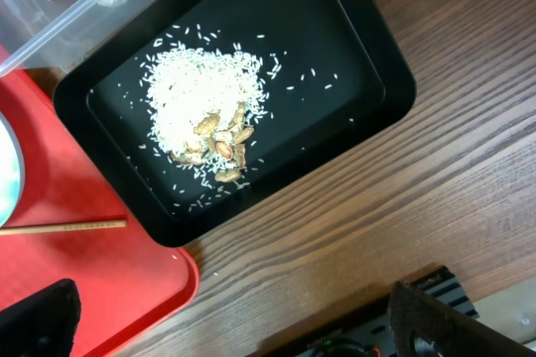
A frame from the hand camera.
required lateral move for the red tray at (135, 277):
Left.
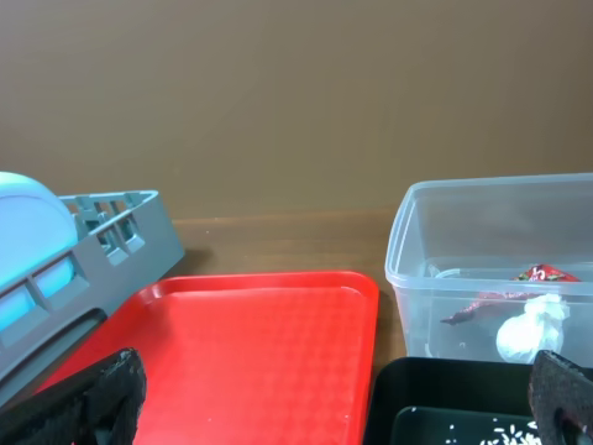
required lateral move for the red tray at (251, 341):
Left.
